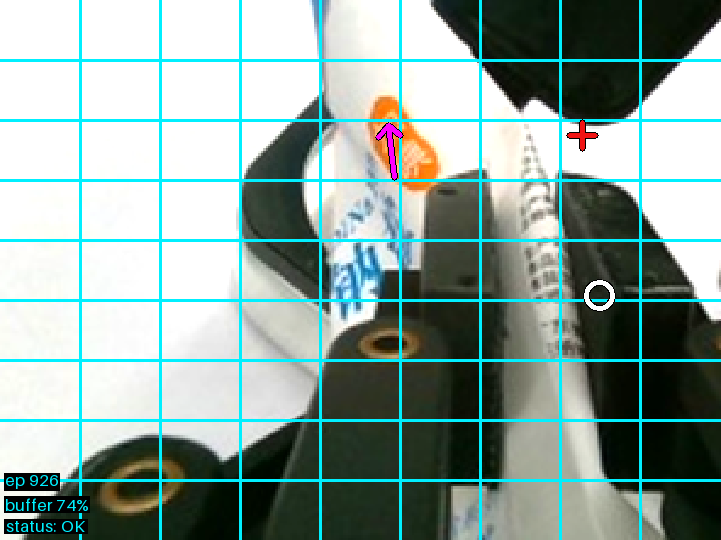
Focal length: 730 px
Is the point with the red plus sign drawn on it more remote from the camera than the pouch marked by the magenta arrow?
Yes.
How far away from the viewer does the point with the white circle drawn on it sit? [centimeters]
8.2 centimetres.
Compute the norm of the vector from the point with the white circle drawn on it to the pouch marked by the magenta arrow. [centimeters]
7.8 centimetres.
